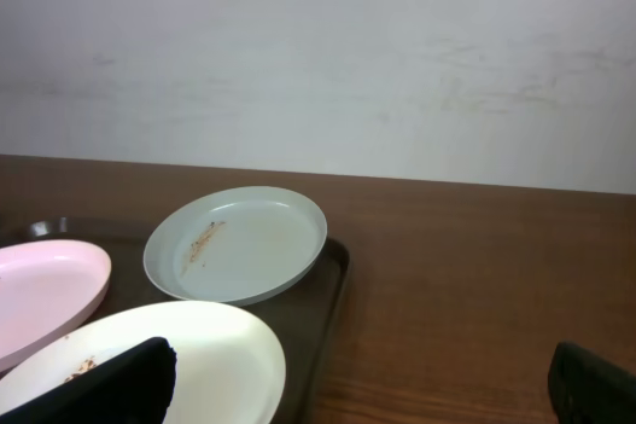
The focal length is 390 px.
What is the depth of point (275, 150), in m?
0.647
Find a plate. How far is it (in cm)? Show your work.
Pixel: (233, 248)
Edges: (146, 246), (321, 246)
Size in the image = 321 − 146 = 175 px
Actual size ≈ 18.5 cm
Depth = focal length × actual size ÷ size in the image = 390 × 18.5 ÷ 175 = 41.2 cm
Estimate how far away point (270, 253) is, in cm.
43.3
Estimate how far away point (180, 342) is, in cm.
32.1
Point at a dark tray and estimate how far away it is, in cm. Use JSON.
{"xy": [297, 313], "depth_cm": 35.9}
